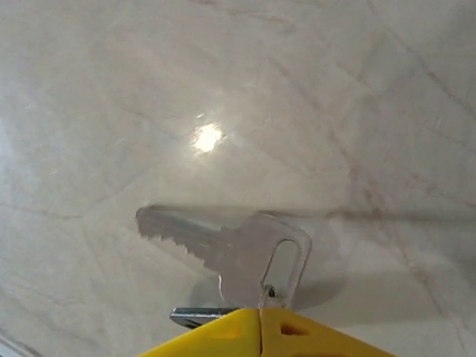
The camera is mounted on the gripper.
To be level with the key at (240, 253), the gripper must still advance 35 mm.
